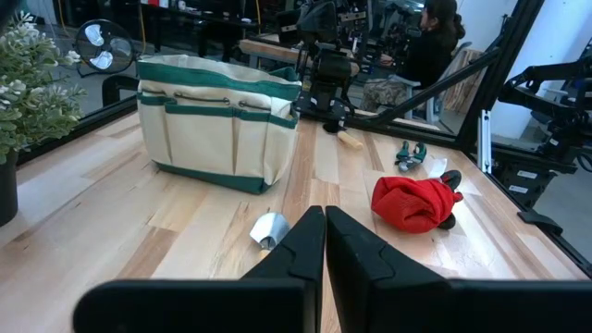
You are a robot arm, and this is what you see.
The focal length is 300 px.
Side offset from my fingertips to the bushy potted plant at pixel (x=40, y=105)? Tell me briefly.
About 21.4 cm to the left, I think.
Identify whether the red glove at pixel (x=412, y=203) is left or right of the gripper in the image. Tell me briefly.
Right for the red glove at pixel (x=412, y=203).
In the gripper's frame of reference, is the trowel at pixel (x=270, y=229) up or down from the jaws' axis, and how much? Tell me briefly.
It's 12.1 cm down.
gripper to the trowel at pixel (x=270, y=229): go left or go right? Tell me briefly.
The answer is left.
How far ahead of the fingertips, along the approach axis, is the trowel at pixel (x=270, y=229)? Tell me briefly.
I'd say 19.2 cm.
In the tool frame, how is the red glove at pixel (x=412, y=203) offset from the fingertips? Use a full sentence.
It's 13.4 cm to the right, 11.5 cm down and 24.8 cm forward.
